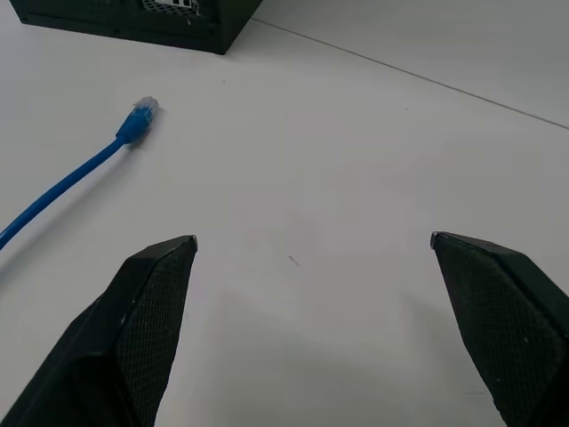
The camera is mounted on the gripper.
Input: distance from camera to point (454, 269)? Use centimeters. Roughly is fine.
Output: Around 9cm
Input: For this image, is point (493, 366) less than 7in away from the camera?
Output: Yep
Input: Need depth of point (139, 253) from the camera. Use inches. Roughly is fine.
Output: Around 3in
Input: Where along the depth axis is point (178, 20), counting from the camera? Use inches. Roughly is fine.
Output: Around 10in
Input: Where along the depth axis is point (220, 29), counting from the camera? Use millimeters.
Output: Around 257mm
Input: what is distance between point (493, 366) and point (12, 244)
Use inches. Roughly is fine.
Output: Around 8in
